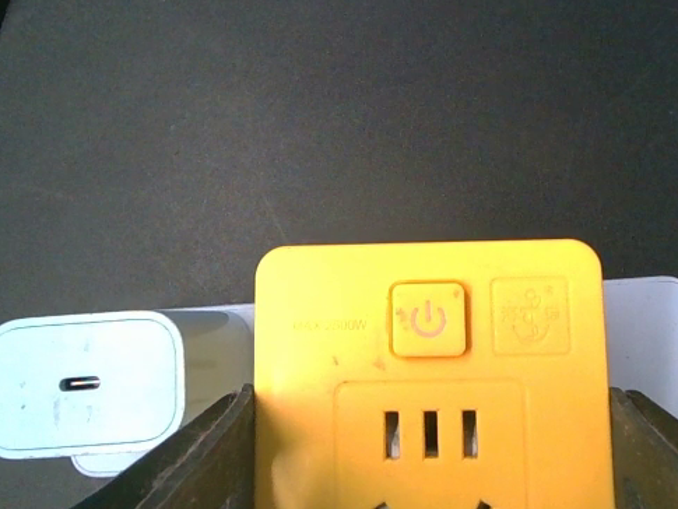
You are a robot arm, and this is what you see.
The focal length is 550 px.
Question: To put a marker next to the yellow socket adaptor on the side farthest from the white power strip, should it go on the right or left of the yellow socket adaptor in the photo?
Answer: left

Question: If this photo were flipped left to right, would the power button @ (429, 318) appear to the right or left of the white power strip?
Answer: right

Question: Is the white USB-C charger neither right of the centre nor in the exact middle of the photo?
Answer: yes

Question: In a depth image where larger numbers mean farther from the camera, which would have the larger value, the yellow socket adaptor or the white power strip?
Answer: the white power strip

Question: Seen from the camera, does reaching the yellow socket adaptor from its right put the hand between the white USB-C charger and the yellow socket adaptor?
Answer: no

